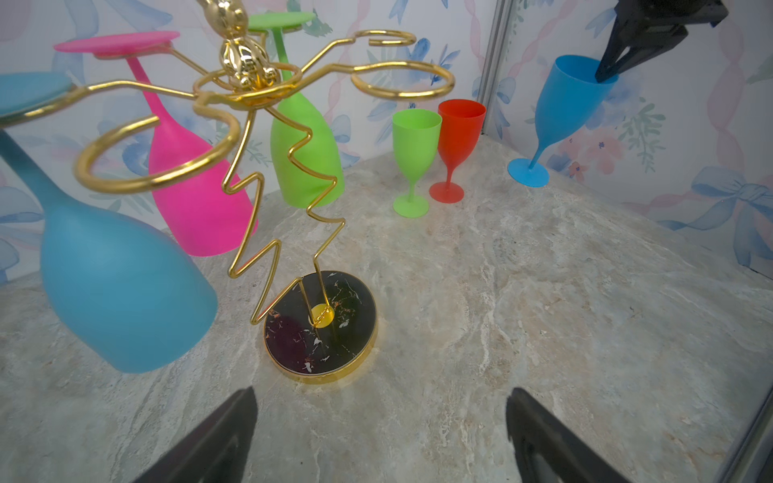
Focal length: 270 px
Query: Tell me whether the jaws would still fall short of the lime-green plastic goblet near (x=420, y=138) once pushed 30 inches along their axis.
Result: no
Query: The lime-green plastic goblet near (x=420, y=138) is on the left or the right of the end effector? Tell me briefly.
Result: The lime-green plastic goblet near (x=420, y=138)? right.
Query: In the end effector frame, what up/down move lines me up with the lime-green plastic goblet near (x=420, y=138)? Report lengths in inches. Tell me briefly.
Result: Target offset 1.6 inches up.
